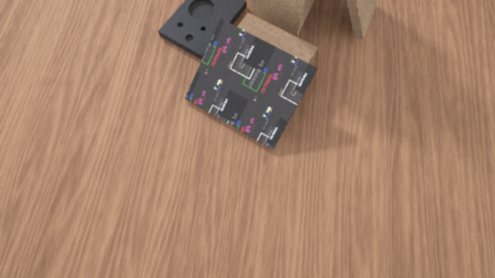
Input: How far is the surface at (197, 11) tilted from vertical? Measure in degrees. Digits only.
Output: 90
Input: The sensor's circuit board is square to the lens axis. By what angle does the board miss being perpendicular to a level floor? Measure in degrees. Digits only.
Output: 70
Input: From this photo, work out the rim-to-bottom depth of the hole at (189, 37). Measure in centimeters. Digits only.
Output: 0.4
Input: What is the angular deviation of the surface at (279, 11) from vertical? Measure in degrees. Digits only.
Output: 0
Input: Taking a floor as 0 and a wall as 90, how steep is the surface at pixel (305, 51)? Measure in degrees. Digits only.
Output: 0
